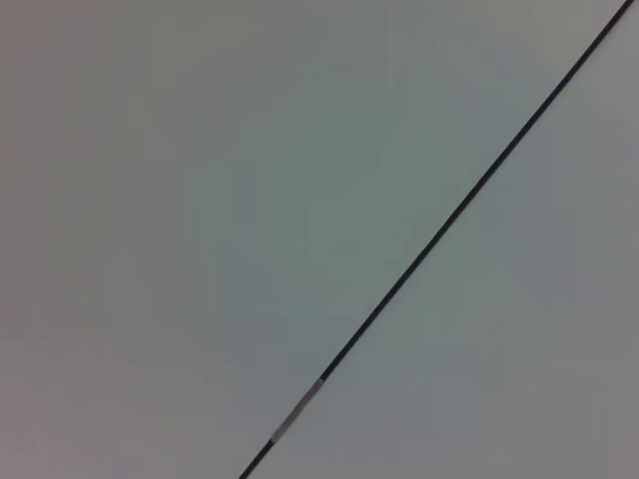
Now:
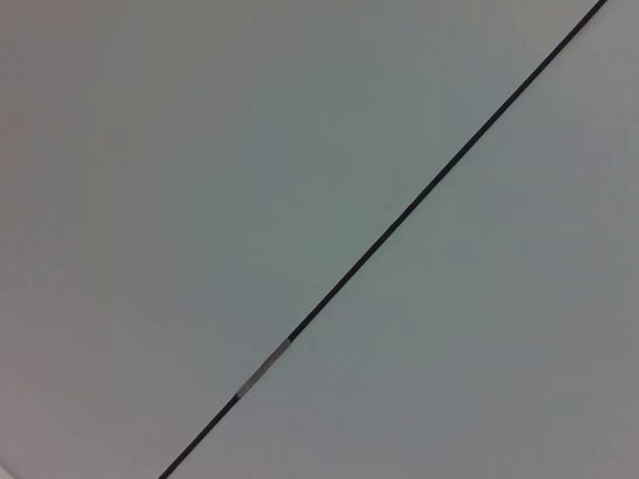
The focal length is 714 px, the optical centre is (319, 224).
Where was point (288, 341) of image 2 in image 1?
[321, 380]
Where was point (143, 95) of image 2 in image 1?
[157, 136]
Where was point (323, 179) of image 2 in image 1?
[347, 209]
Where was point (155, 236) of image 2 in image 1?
[178, 280]
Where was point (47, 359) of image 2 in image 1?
[76, 415]
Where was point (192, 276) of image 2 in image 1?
[218, 319]
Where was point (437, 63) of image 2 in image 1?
[457, 82]
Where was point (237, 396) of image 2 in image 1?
[271, 441]
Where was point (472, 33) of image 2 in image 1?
[492, 47]
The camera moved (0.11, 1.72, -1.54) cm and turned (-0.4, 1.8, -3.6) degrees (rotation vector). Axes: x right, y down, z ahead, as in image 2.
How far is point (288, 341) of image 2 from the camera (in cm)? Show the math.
In image 1: (321, 380)
Lens distortion: small
Corrected for the turn = (321, 380) rotated by (0.4, -1.8, 3.6) degrees = (289, 374)
Parallax in y = 374 − 341 = 33 px
Pixels from centre = 374 − 224 = 150 px
Depth = (focal length × move down − pixels from centre × move ahead) / parallax = (714 × 1.72 − 150 × (-1.54)) / 33 = (1228.08 − (-231)) / 33 = 1459.08 / 33 = 44.2 cm
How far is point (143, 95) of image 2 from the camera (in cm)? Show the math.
In image 1: (157, 136)
Lens distortion: small
Corrected for the turn = (157, 136) rotated by (0.4, -1.8, 3.6) degrees = (139, 119)
Parallax in y = 119 − 95 = 24 px
Pixels from centre = 119 − 224 = -105 px
Depth = (focal length × move down − pixels from centre × move ahead) / parallax = (714 × 1.72 − (-105) × (-1.54)) / 24 = (1228.08 − 161.7) / 24 = 1066.38 / 24 = 44.4 cm
